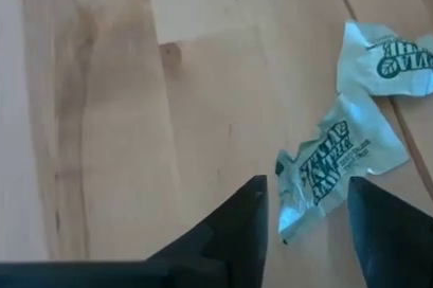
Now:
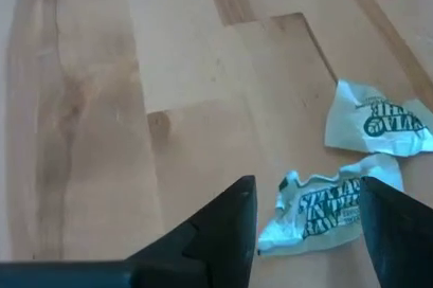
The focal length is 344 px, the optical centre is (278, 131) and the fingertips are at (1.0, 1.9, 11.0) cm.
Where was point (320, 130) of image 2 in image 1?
[332, 70]
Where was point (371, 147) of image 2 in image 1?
[385, 90]
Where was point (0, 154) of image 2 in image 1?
[21, 79]
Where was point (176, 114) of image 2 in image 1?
[187, 45]
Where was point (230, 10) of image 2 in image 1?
out of view
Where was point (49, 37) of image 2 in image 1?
out of view
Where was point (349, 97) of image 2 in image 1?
[359, 39]
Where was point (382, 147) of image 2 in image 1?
[397, 89]
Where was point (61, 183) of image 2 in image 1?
[79, 108]
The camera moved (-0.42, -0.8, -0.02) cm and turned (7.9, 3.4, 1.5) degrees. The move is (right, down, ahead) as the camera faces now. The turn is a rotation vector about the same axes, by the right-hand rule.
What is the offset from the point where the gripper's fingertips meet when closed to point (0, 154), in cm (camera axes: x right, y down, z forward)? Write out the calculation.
Match in image 1: (21, 79)
Lens distortion: small
With the camera's turn undone = (21, 79) rotated by (-7.9, -3.4, -1.5) degrees = (-10, 133)
Shift in y = 133 - 154 = -21 px
Pixels from centre = 133 - 131 = 2 px
Depth = (focal length * move down - pixels from centre * move ahead) / shift = (344 * (-0.8) - 2 * (-0.02)) / (-21) = (-275.2 - (-0.04)) / (-21) = -275.16 / (-21) = 13.1 cm
Right of the camera = (x - centre x) * depth / focal length = (0 - 278) * 13.1 / 344 = -10.6 cm
Down from the camera = (y - centre y) * depth / focal length = (154 - 131) * 13.1 / 344 = 0.9 cm
From the fingertips = (right, down, depth) - fingertips = (-10.6, 0.9, 13.1) - (1.0, 1.9, 11.0) = (-11.6, -1.0, 2.1) cm
Between the fingers? no
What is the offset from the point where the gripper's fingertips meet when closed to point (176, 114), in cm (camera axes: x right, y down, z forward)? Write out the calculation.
Match in image 1: (187, 45)
Lens distortion: small, but the shift is too small to rely on once the turn is undone
Depth by eye: about 14.8 cm
Right of the camera = (x - centre x) * depth / focal length = (176 - 278) * 14.8 / 344 = -4.4 cm
Down from the camera = (y - centre y) * depth / focal length = (114 - 131) * 14.8 / 344 = -0.7 cm
From the fingertips = (right, down, depth) - fingertips = (-4.4, -0.7, 14.8) - (1.0, 1.9, 11.0) = (-5.4, -2.6, 3.8) cm
Between the fingers? no
